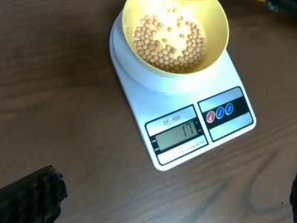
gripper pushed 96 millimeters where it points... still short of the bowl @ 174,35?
yep

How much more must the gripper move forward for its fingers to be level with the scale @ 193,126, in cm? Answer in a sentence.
In the pointing direction, the distance still to close between the jaws and the scale @ 193,126 is 18.8 centimeters.

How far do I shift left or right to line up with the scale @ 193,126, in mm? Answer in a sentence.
To line the gripper up with the scale @ 193,126, it needs to move 17 millimeters to the right.

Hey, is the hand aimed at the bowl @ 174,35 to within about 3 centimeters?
yep

